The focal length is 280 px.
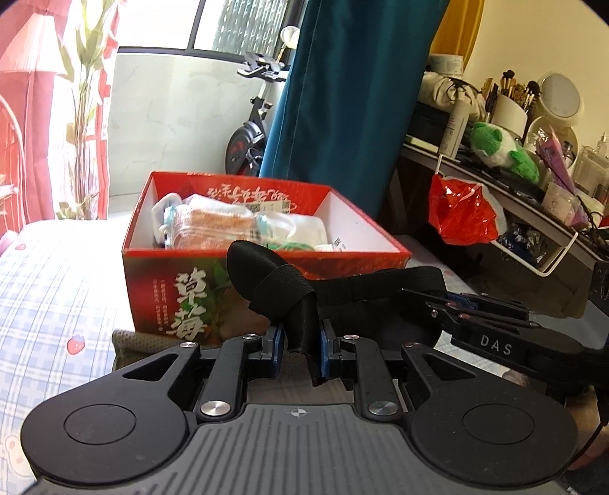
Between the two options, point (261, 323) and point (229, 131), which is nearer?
point (261, 323)

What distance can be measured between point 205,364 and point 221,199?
0.377m

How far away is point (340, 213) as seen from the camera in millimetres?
451

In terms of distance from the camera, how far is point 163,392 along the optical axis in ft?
0.202

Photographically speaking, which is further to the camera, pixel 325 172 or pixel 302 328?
pixel 325 172

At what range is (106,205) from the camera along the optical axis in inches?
33.75

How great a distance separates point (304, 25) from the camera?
400mm

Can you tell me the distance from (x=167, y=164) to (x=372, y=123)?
70.25 inches

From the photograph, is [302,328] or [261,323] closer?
[302,328]

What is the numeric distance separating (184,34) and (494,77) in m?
1.957

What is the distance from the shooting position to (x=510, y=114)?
637 mm

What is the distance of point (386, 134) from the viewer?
540 mm

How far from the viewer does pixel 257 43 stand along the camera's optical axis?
1.821 m

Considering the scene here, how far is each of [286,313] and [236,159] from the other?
6.080 feet

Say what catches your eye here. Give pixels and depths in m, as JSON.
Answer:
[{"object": "red cardboard strawberry-print box", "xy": [190, 301], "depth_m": 0.247}, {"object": "olive-green knitted cloth", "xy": [133, 340], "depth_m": 0.222}]

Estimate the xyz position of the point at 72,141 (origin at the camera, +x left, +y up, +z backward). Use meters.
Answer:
(0.608, 0.307, -0.530)

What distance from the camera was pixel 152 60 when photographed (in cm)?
137.3

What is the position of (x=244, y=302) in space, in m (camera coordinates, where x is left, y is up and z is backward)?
(0.053, -0.045, -0.269)
